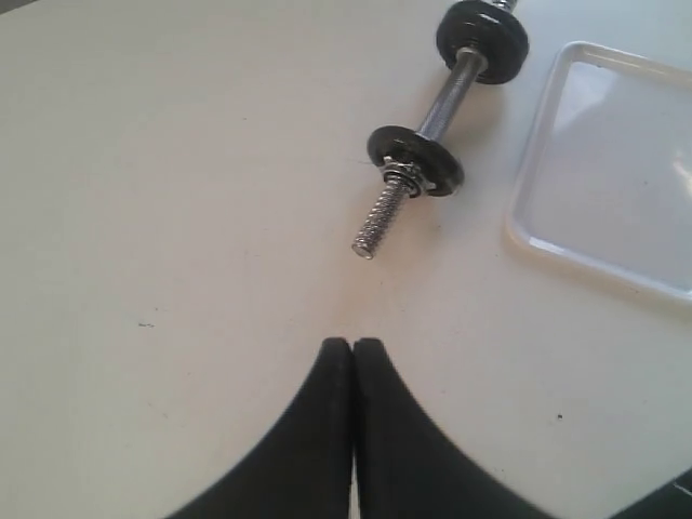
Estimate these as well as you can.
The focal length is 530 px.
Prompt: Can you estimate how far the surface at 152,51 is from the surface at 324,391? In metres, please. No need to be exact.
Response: 0.63 m

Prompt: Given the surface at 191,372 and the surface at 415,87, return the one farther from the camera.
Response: the surface at 415,87

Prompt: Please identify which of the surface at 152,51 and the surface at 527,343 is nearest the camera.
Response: the surface at 527,343

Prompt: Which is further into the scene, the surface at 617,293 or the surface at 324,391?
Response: the surface at 617,293

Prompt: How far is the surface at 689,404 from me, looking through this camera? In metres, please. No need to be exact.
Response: 0.43 m

